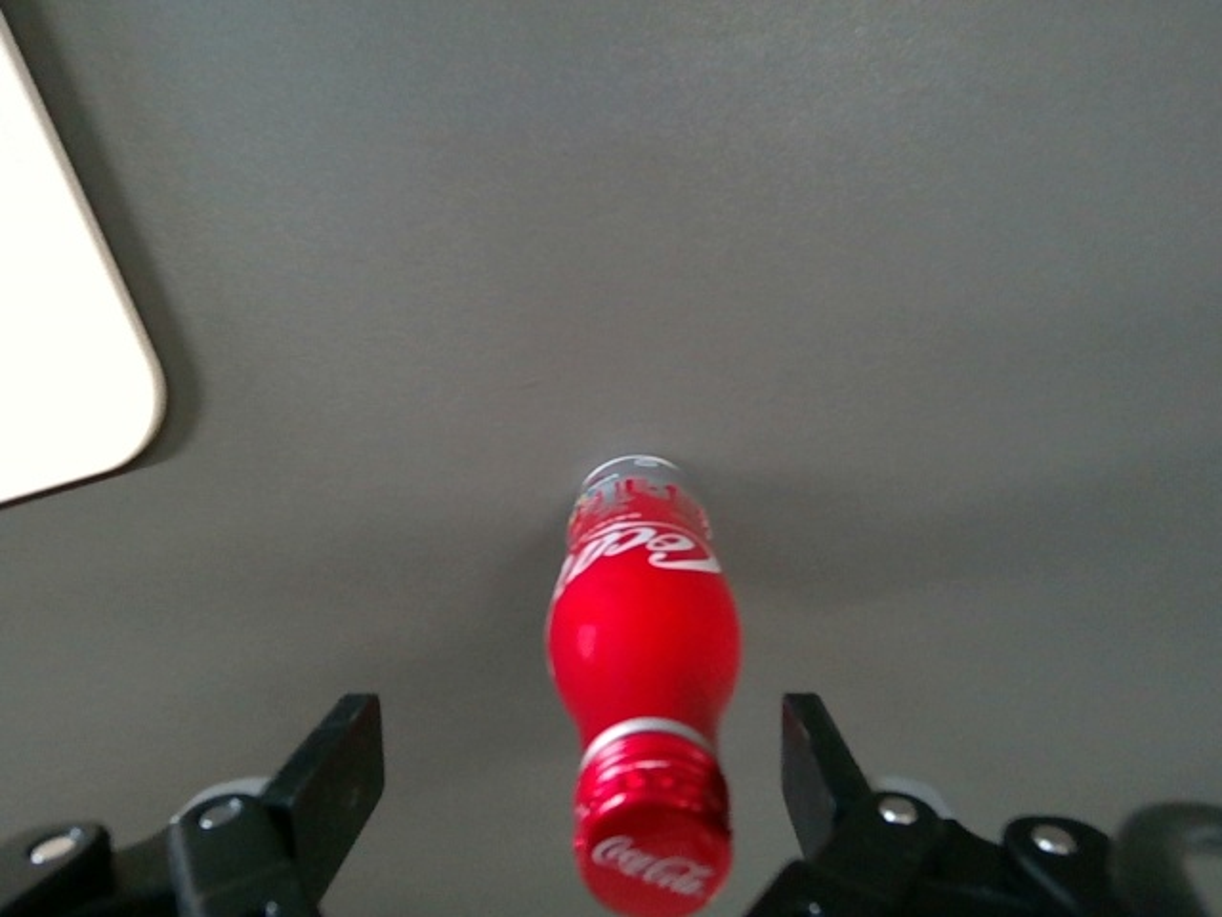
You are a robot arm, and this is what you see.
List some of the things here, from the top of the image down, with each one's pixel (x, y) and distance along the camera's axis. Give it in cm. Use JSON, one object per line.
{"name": "white rectangular board", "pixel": [83, 383], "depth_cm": 28.4}
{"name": "red coca-cola bottle", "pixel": [644, 625], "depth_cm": 15.8}

